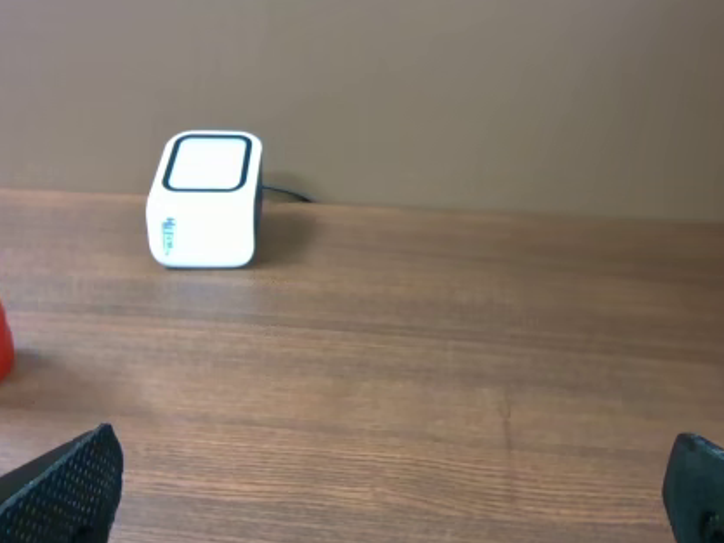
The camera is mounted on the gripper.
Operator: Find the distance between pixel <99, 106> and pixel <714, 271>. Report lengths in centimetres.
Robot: about 64.3 centimetres
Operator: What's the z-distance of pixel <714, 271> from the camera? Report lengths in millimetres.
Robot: about 514 millimetres
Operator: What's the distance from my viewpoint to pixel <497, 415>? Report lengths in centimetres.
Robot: about 35.0 centimetres
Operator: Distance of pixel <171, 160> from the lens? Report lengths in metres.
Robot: about 0.518 metres
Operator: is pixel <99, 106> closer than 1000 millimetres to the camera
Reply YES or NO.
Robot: YES
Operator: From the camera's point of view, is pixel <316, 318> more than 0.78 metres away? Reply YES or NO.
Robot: NO
